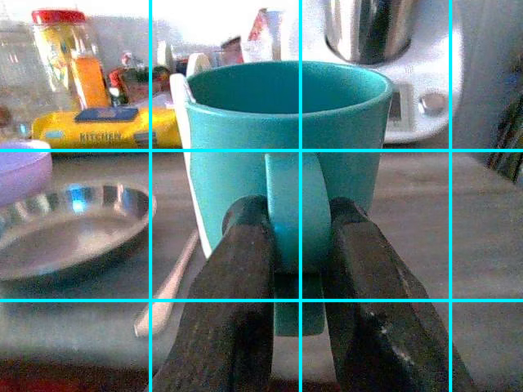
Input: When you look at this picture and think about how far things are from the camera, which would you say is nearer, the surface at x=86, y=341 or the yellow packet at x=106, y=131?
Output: The surface at x=86, y=341 is in front.
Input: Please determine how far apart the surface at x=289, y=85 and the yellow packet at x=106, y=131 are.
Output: My estimate is 17.0 inches.
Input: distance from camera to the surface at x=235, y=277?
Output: Maybe 2.5 inches.
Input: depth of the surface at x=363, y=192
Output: Maybe 4.9 inches.
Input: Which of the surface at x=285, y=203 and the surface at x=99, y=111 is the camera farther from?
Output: The surface at x=99, y=111 is more distant.
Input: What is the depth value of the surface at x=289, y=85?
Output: 6.6 inches or so.
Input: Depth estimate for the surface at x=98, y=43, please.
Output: Estimated at 31.5 inches.
